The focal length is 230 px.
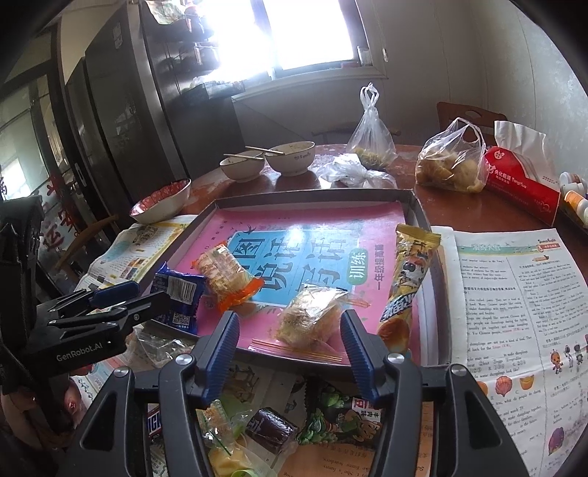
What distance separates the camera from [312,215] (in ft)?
0.983

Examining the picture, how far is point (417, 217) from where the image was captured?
0.739 feet

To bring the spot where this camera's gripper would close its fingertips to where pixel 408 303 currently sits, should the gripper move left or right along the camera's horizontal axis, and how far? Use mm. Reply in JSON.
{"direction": "right", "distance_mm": 74}

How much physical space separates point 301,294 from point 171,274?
13.0 centimetres

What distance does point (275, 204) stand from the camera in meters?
0.326

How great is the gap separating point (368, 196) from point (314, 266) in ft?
0.419

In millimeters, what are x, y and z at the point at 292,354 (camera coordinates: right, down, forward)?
(1, 67, 143)

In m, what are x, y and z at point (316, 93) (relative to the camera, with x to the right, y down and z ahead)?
(0.140, -0.902, 1.004)

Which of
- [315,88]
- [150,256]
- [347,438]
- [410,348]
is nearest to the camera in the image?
[347,438]

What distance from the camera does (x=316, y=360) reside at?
0.136 metres

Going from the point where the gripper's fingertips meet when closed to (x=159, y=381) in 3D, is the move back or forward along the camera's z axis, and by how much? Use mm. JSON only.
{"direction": "back", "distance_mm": 70}

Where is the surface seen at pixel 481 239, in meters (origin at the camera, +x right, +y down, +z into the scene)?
(0.241, -0.022, 0.211)

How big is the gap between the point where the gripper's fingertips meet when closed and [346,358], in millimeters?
50

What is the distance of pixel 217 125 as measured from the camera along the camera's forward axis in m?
1.019

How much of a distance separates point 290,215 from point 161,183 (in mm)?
861

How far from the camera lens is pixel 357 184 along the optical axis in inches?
13.13

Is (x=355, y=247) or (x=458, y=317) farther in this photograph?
(x=355, y=247)

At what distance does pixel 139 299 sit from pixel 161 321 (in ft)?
0.165

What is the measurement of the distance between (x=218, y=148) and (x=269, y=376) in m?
1.191

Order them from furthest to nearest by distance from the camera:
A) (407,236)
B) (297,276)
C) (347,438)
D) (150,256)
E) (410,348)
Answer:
(150,256), (297,276), (407,236), (410,348), (347,438)

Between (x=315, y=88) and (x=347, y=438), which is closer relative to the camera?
(x=347, y=438)

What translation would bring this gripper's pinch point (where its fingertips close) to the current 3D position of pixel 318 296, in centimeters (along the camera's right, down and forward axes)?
(1.8, -0.9, 2.5)

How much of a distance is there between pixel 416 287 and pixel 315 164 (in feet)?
1.478

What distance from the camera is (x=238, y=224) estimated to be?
1.074 feet

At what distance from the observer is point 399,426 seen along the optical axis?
0.043m

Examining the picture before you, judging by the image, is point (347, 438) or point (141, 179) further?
point (141, 179)

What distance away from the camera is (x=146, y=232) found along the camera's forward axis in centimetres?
42.3
